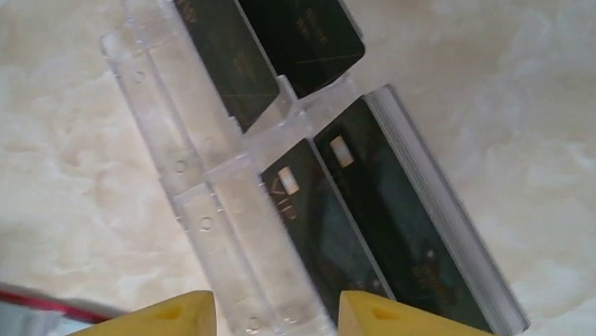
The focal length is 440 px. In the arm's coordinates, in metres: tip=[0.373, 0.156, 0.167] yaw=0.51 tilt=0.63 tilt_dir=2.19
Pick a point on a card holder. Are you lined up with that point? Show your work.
Card holder: at (236, 197)
Where the gripper would land if lowered straight down: (299, 259)
Offset right in the picture ≈ -0.036 m
Offset up in the picture ≈ 0.035 m
Picture right, in the arm's axes = (cos(yaw), sin(yaw)) = (cos(0.51), sin(0.51)) = (0.873, 0.488)
Picture up, in the arm's axes = (-sin(yaw), cos(yaw)) = (-0.488, 0.873)
Move = offset right × picture right + offset up × picture up = -0.036 × (0.873, 0.488) + 0.035 × (-0.488, 0.873) = (-0.049, 0.013) m
Target = tip + move = (0.373, 0.156) + (-0.049, 0.013) = (0.324, 0.169) m
Distance to move = √((-0.049)² + 0.013²) = 0.051 m
Lined up (within 0.02 m)? 0.051 ≥ 0.02, so no
